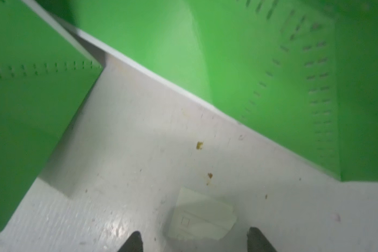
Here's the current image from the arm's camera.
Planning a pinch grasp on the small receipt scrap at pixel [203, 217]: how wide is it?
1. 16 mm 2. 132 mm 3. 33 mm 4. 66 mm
3. 33 mm
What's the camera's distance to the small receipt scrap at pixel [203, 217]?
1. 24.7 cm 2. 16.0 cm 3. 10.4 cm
3. 10.4 cm
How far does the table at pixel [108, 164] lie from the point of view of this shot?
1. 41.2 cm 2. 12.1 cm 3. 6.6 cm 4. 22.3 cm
2. 12.1 cm
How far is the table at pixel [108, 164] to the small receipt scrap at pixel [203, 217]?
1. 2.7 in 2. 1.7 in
1. 2.7 in
